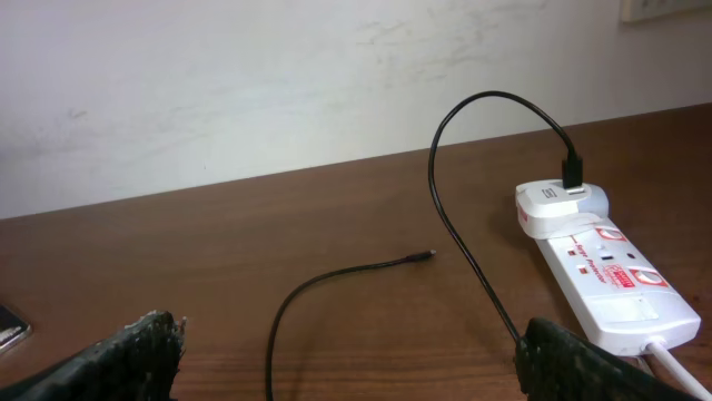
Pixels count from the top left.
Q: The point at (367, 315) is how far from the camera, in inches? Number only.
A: 12.7
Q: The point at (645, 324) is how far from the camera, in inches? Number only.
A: 9.1
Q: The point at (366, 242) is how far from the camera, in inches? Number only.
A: 16.5
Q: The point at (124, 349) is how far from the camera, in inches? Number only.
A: 2.9
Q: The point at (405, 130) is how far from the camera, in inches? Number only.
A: 23.5
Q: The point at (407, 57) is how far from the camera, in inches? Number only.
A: 21.3
